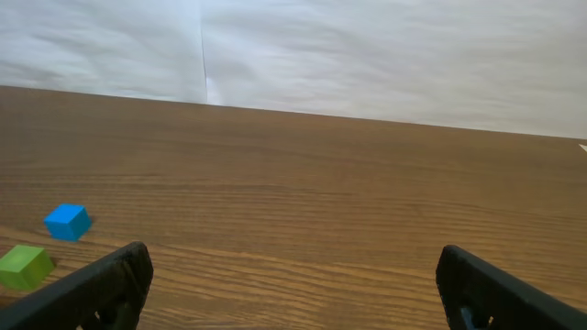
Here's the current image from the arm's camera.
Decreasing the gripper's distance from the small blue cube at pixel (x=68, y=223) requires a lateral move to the left.
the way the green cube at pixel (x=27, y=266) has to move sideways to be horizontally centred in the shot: right.
